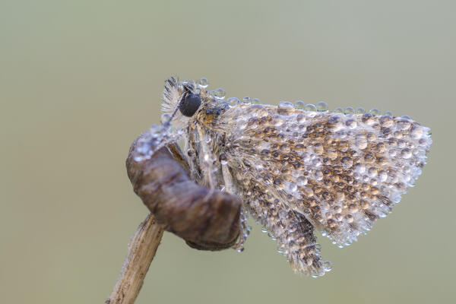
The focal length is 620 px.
**What depth would a depth sensor at the camera report for the butterfly, in centimetres? Answer in JSON.**
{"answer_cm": 3.9}

**how far away is the dried seed pod from the camera in this shot
Measure in centimetres. Answer in JSON.**
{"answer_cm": 3.2}

**Quick sanity check: the point at (x=174, y=178) more than 6 cm out from the camera? Answer in JSON.**
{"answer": false}

**how far away is the point at (x=259, y=139) from the camera in this shot
Measure in centimetres. Answer in JSON.**
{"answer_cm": 3.8}

